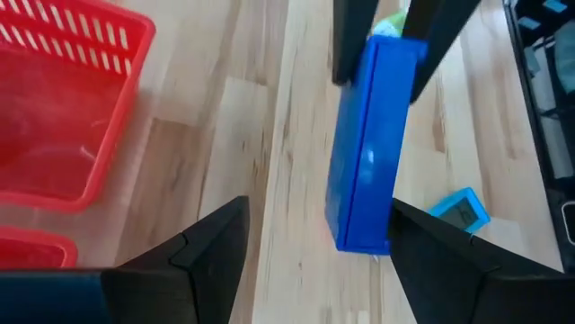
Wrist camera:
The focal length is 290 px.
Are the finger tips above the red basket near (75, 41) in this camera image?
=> no
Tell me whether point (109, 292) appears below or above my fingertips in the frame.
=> below
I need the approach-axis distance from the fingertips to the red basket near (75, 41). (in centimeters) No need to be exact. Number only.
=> 10
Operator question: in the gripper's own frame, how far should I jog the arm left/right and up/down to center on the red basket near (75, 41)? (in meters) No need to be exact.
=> left: 0.15 / up: 0.07
